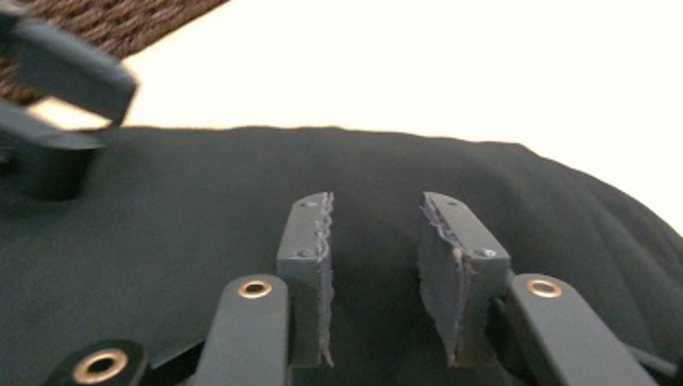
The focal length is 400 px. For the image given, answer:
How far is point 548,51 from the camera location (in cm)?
25.8

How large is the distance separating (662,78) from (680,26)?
61 mm

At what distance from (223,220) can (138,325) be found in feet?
0.158

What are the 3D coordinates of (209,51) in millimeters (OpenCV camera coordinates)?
(-101, -108, 304)

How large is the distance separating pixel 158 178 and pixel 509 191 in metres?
0.144

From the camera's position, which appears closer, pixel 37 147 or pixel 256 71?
pixel 37 147

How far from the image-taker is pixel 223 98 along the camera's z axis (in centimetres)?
26.5

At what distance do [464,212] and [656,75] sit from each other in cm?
22.3

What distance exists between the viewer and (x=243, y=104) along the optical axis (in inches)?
10.20

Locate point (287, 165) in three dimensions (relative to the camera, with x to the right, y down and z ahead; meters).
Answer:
(-0.023, -0.011, 0.168)

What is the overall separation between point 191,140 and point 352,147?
2.88 inches

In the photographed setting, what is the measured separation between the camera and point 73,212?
14.3 cm

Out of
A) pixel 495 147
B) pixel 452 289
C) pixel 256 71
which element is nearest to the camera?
pixel 452 289

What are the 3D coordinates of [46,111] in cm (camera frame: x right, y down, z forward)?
(-20.3, -5.6, 27.1)

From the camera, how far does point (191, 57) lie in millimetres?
302

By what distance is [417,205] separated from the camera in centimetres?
15.2

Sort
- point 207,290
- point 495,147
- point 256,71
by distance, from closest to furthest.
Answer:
point 207,290, point 495,147, point 256,71

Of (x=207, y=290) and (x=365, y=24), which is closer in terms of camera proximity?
(x=207, y=290)

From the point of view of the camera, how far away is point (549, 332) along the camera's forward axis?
2.21 inches

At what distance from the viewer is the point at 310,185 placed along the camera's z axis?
0.161m

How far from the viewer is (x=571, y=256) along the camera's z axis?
134 millimetres

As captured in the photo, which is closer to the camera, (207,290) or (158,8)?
(207,290)

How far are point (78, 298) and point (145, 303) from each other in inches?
0.75
